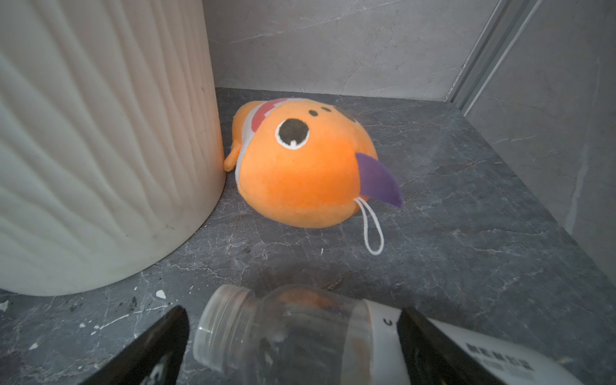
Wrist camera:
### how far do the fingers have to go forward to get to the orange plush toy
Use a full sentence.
The fingertips would draw even with the orange plush toy after a forward move of 7.2 cm.

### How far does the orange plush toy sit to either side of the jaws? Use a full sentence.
The side-to-side move that centers the gripper on the orange plush toy is 0.7 cm right.

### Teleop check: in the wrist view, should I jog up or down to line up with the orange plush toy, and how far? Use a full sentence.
According to the wrist camera, the orange plush toy sits relative to the claw's center line at 4.4 cm up.

